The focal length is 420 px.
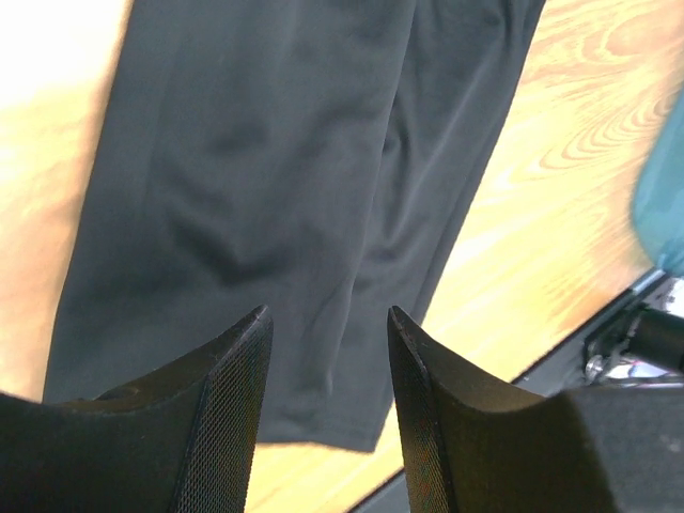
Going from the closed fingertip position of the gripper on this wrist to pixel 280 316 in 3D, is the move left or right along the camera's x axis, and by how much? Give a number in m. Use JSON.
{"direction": "left", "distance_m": 0.026}

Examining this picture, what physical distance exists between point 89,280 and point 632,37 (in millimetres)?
414

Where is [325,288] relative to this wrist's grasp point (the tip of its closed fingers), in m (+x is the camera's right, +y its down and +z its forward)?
(-0.004, -0.005, 0.075)

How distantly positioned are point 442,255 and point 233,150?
14.9 cm

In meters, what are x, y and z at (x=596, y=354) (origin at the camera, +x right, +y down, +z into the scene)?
(0.270, 0.099, 0.444)

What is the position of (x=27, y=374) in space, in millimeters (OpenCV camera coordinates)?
(-120, 43, 156)

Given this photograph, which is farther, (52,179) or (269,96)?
(269,96)

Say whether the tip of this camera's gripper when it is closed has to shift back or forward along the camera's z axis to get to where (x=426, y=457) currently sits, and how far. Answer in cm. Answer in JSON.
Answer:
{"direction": "back", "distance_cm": 7.2}

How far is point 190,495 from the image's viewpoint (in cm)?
7.3

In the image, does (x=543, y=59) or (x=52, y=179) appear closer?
(x=52, y=179)

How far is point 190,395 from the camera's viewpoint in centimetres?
7.4

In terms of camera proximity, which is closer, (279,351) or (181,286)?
(181,286)

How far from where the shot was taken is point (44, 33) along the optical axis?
0.133 m

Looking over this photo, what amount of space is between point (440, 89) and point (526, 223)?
141mm

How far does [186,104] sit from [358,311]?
0.460 ft

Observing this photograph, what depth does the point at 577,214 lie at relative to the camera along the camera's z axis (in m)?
0.358

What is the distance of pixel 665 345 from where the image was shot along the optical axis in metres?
0.441

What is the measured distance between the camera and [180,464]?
68 mm

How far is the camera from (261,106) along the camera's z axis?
17.8 centimetres

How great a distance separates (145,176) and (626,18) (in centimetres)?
36.9

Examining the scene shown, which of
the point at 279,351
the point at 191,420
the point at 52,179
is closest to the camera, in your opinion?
the point at 191,420

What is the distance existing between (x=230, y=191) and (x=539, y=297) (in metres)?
0.289

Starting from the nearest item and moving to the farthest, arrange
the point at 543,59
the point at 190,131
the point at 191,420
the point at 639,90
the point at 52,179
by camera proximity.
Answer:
the point at 191,420 → the point at 52,179 → the point at 190,131 → the point at 543,59 → the point at 639,90

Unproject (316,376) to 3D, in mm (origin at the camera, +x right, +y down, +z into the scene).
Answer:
(-16, 65, 237)

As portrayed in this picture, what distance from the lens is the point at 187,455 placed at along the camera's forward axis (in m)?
0.071

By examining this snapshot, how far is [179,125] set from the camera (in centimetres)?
16.2

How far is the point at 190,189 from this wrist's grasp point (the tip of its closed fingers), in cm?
7.8
